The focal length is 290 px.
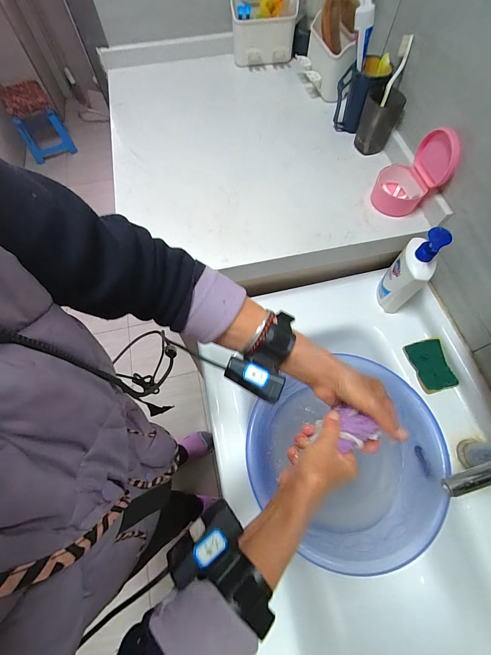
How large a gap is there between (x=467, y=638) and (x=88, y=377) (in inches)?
25.97

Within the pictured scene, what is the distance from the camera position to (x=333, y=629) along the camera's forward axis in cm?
47.6

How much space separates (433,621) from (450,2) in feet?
3.204

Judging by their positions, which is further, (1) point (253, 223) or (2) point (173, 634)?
(1) point (253, 223)

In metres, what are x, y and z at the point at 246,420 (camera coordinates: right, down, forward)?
(0.003, 0.181, 0.573)

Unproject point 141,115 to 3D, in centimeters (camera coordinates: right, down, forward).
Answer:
(-24.7, -50.3, 69.4)

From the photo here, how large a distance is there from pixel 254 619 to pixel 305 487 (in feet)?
0.369

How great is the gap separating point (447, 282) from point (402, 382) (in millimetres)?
206

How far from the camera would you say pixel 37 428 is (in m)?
0.164

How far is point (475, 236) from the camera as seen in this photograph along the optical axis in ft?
1.619

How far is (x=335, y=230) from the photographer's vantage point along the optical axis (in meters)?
0.549

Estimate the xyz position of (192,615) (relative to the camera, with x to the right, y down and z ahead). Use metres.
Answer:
(-0.042, 0.228, 0.231)

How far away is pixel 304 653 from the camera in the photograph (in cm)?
45.1

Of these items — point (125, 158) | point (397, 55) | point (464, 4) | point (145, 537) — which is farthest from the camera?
point (125, 158)

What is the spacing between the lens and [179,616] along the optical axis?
0.764 ft

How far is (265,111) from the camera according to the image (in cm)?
71.6

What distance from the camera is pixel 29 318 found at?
17.6 cm

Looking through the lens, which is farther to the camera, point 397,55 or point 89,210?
point 397,55

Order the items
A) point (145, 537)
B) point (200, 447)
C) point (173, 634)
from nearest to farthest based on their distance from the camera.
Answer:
point (173, 634)
point (145, 537)
point (200, 447)

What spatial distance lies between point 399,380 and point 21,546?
58.9 cm

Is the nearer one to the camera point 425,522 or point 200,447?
point 425,522

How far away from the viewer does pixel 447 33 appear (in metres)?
0.492

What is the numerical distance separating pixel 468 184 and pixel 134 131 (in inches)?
27.24
